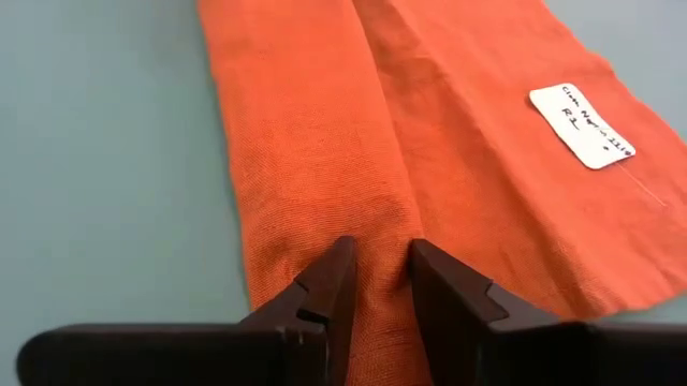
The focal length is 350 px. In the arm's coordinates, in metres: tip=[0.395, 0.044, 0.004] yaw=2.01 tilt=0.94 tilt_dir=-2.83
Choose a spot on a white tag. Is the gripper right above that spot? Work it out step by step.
White tag: at (590, 137)
Spot straight below the gripper: (377, 256)
Offset right in the picture ≈ 0.105 m
Offset up in the picture ≈ 0.066 m
Picture right, in the arm's axes = (cos(yaw), sin(yaw)) = (cos(2.01), sin(2.01)) = (-0.425, 0.905)
Picture up, in the arm's axes = (-sin(yaw), cos(yaw)) = (-0.905, -0.425)
Move = offset right * picture right + offset up * picture up = 0.105 * (-0.425, 0.905) + 0.066 * (-0.905, -0.425) = (-0.104, 0.067) m
Target = tip + move = (0.395, 0.044) + (-0.104, 0.067) = (0.291, 0.111) m
Distance to move = sqrt((-0.104)^2 + 0.067^2) = 0.124 m
Lined up (within 0.02 m)? 0.124 >= 0.02, so no
